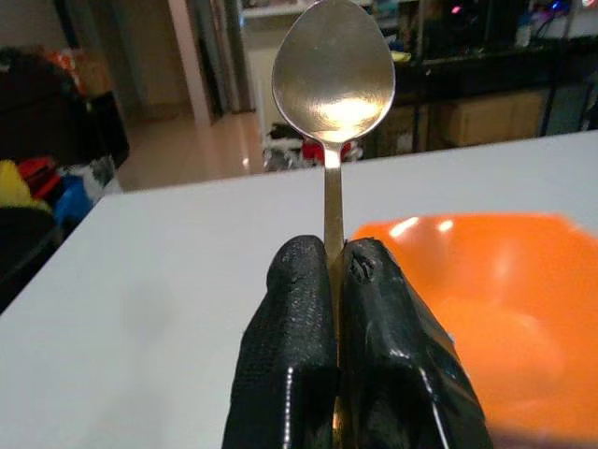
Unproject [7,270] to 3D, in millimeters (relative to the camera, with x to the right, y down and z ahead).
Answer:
(-693, 110, 886)

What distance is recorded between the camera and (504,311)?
0.933 feet

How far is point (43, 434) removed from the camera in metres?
0.24

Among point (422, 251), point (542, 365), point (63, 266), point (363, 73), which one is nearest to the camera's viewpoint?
point (363, 73)

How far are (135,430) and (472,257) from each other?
26.6 cm

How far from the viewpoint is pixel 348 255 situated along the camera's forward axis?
0.09 m

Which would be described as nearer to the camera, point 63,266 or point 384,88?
point 384,88

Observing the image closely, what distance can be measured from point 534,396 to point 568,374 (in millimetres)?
27

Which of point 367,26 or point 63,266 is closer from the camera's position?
point 367,26

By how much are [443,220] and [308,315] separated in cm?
27.1

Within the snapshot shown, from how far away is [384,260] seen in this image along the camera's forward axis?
0.08 meters

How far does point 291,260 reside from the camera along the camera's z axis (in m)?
0.08

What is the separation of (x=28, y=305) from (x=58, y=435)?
0.18 meters

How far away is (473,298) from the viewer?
0.30 meters

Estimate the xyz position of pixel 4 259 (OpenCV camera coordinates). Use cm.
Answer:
(-73.6, 8.8, 93.3)

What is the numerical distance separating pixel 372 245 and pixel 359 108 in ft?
0.18

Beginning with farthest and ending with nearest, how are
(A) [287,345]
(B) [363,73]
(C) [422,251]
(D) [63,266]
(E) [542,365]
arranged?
(D) [63,266] > (C) [422,251] > (E) [542,365] > (B) [363,73] > (A) [287,345]

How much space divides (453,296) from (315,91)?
0.23 metres

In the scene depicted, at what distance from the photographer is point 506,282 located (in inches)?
11.46

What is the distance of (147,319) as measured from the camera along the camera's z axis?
329 millimetres

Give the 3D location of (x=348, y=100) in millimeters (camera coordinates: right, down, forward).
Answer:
(14, -40, 125)

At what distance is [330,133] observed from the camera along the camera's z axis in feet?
0.41

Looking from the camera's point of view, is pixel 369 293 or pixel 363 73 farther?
pixel 363 73
